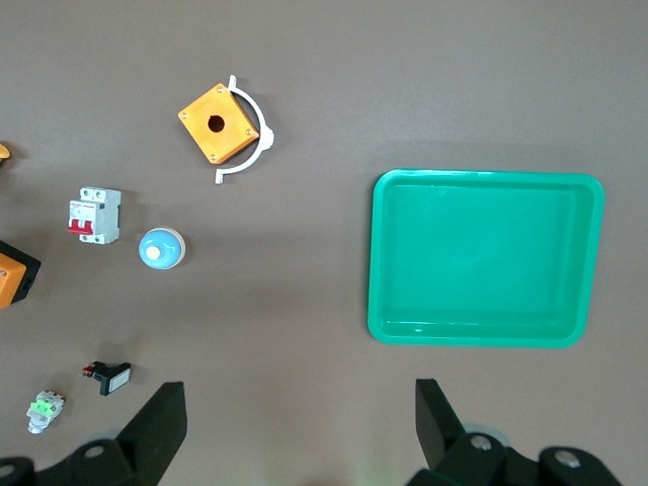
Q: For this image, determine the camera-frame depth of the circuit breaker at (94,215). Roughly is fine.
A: roughly 0.53 m
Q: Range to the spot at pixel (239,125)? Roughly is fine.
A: roughly 0.51 m
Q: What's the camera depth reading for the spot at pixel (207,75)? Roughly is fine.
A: roughly 0.56 m
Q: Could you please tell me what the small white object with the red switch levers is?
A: It looks like a circuit breaker.
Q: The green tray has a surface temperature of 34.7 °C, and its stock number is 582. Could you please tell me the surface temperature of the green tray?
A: The surface temperature of the green tray is 34.7 °C.
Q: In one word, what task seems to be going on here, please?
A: Sorting
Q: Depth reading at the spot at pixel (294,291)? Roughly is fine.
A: roughly 0.61 m
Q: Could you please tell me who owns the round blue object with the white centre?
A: Sorry, the photo can't show that.
